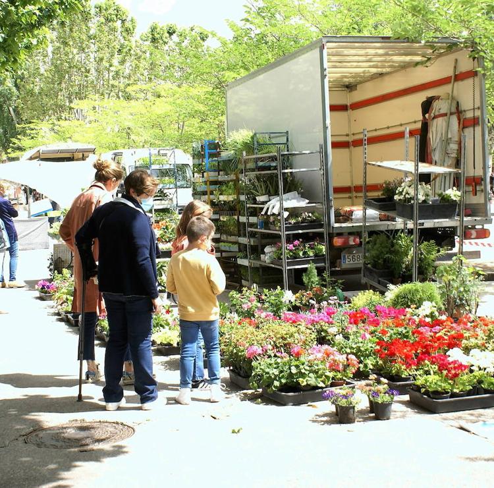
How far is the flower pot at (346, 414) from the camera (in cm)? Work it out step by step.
Edges: (346, 405), (346, 424)
Real size ≈ 13.9 cm
Size in pixels = 424 - 405 = 19 px
Focal length ≈ 760 px
Distance from the camera = focal length × real size / size in pixels = 760 × 13.9 / 19 = 556.0 cm
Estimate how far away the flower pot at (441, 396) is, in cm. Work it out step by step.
Edges: (429, 395), (450, 396)
Real size ≈ 17.0 cm
Size in pixels = √((450 - 429)² + (396 - 395)²) = 21 px
Distance from the camera = focal length × real size / size in pixels = 760 × 17.0 / 21 = 615.2 cm
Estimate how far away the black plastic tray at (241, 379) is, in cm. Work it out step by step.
Edges: (229, 376), (252, 387)
Real size ≈ 23.7 cm
Size in pixels = √((252 - 229)² + (387 - 376)²) = 25 px
Distance from the camera = focal length × real size / size in pixels = 760 × 23.7 / 25 = 720.5 cm
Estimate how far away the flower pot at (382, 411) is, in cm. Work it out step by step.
Edges: (373, 410), (391, 410)
Real size ≈ 13.8 cm
Size in pixels = 391 - 373 = 18 px
Distance from the camera = focal length × real size / size in pixels = 760 × 13.8 / 18 = 582.7 cm
